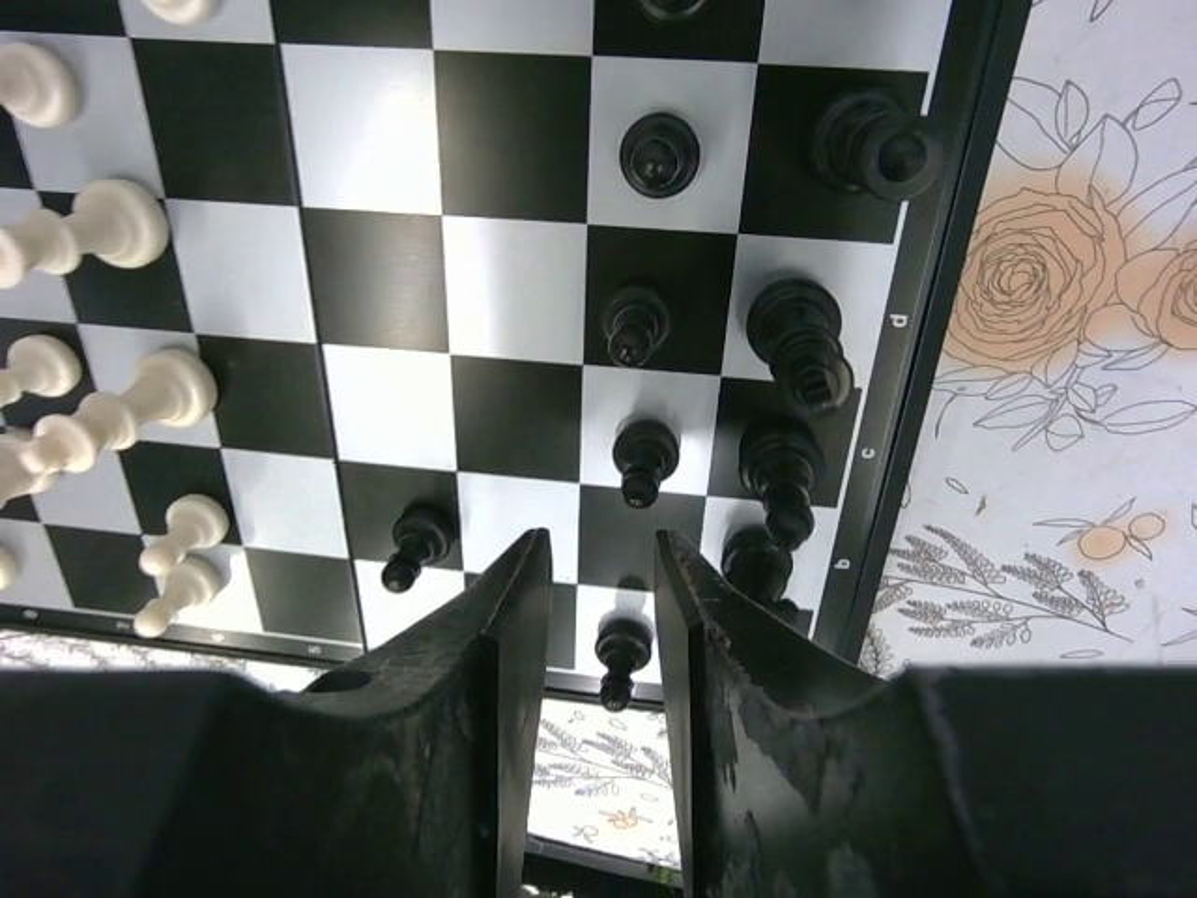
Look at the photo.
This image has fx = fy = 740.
With respect to the picture, does the black-and-white chequered board at column 408, row 223 head down or up to reach the small black pawn at column 425, row 532? down
Is the small black pawn at column 425, row 532 under 2.7 cm across? Answer yes or no. yes
Assuming the camera doesn't move, which way should the black-and-white chequered board at column 408, row 223 be pushed sideways so it sits in the horizontal centre of the image? right
